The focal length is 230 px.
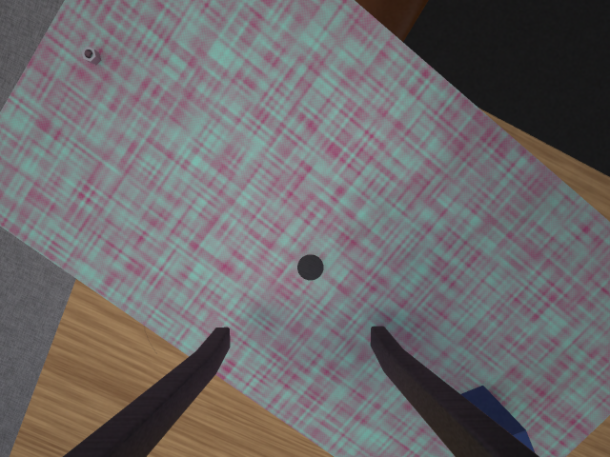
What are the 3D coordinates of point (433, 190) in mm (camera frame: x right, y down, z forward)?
(105, -31, 191)

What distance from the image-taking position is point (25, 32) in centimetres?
91.2

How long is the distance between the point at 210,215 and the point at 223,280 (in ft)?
0.187

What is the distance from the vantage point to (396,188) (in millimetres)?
191

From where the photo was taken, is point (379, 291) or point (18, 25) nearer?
point (379, 291)

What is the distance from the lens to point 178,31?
17.8cm

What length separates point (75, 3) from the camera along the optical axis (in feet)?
0.577

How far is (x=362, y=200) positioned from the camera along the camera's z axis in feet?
0.630

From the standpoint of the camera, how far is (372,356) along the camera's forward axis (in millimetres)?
209

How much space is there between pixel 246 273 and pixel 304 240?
0.191 feet

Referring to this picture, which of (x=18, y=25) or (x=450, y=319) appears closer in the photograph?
(x=450, y=319)

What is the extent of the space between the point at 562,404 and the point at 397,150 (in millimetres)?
278

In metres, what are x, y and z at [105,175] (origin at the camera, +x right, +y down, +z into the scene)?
(-0.165, -0.044, 0.191)

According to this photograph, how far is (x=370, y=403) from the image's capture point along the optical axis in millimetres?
214

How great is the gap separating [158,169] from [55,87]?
100 mm

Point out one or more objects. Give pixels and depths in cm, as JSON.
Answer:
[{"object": "coin", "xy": [310, 267], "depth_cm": 19.7}, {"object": "nut", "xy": [88, 54], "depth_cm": 17.8}]

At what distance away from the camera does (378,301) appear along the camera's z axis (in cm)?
20.2

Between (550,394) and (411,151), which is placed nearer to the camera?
(411,151)
